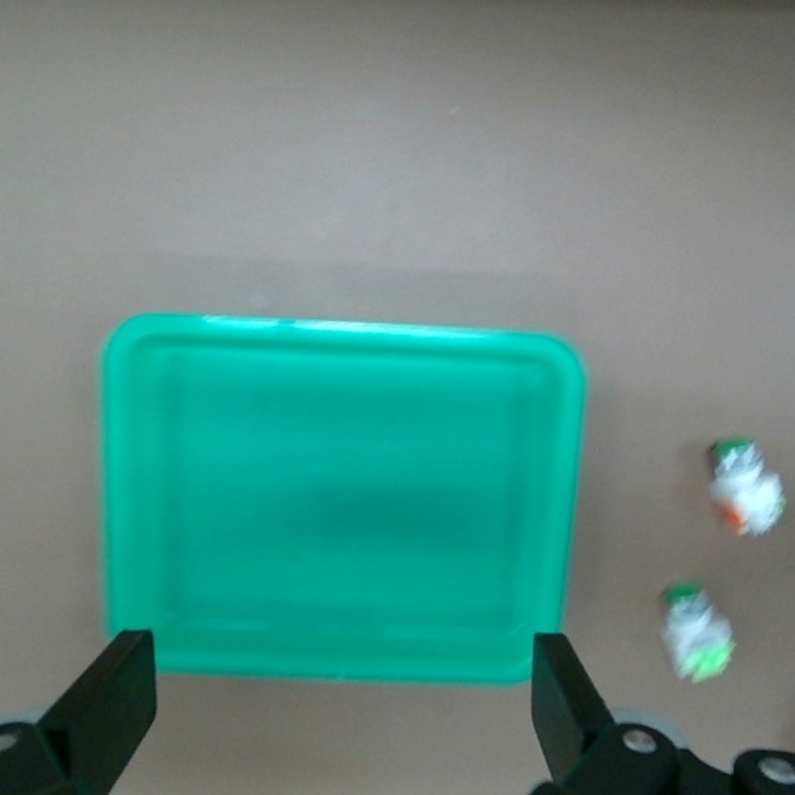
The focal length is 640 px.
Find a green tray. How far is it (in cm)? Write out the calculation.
Position in the image: (340, 497)
Edges: (103, 491), (574, 510)
Span in the image = sqrt((574 - 103)^2 + (510 - 491)^2) = 471 px
Physical span ≈ 33.6 cm
Distance = focal length * physical span / span in the image = 640 * 33.6 / 471 = 45.7 cm
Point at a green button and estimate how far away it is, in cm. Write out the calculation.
Position in the image: (696, 630)
Edges: (682, 584), (711, 678)
Span in the image = sqrt((711 - 682)^2 + (678 - 584)^2) = 98 px
Physical span ≈ 7.8 cm
Distance = focal length * physical span / span in the image = 640 * 7.8 / 98 = 50.9 cm
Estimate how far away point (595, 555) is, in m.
0.500
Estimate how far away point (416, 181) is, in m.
0.443
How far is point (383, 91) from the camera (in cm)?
43.1
